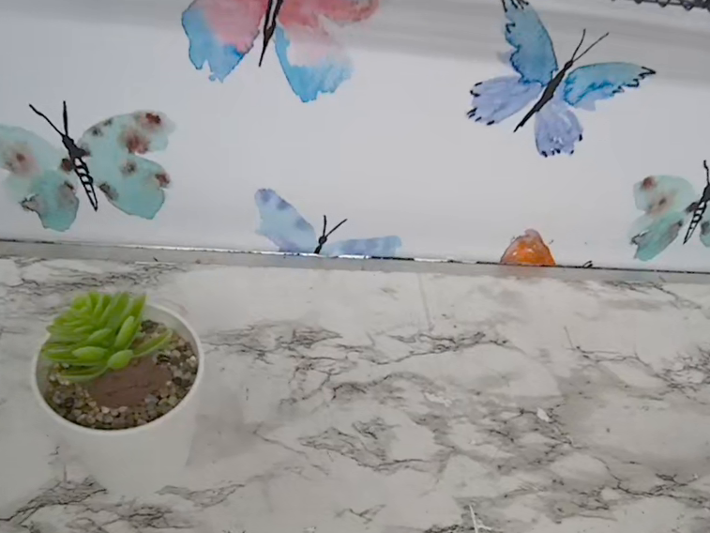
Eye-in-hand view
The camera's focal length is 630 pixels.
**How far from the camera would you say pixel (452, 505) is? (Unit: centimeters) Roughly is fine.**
The distance from the camera to pixel (452, 505) is 41 centimeters.

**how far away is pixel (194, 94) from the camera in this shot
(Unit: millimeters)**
Relative to the camera, pixel (194, 94) sits at a depth of 493 millimeters.

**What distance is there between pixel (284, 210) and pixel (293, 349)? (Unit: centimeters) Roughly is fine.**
Measured in 3D, the distance from pixel (284, 210) to pixel (293, 349) is 13 centimeters.

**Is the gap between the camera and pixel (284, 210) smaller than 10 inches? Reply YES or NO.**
NO

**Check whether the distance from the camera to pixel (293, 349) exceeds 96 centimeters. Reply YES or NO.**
NO

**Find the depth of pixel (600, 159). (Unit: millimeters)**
Pixel (600, 159) is at a depth of 572 millimeters.

